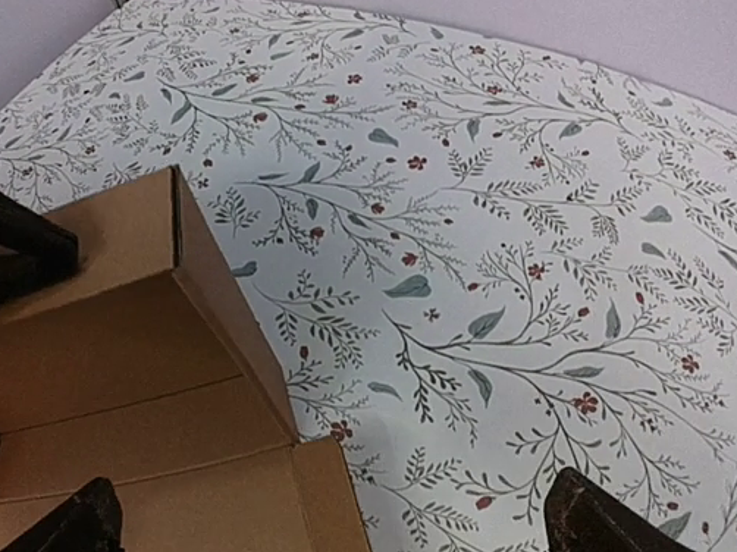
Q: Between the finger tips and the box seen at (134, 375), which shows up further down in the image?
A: The finger tips.
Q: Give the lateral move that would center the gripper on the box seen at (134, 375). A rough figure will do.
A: Left 111 millimeters.
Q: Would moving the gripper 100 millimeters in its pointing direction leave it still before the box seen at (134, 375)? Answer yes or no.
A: Yes.
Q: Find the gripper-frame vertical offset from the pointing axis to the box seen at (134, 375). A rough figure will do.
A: Down 89 millimeters.
